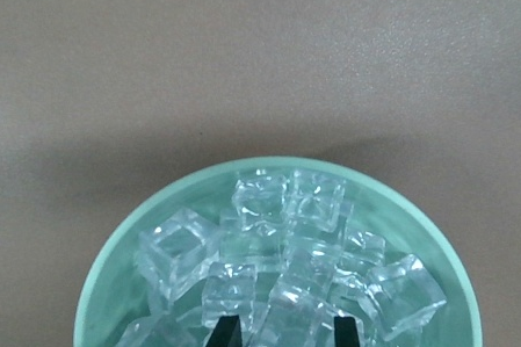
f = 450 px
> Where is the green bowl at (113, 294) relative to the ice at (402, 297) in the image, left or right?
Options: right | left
left
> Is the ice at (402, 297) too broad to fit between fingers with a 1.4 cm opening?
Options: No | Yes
Yes
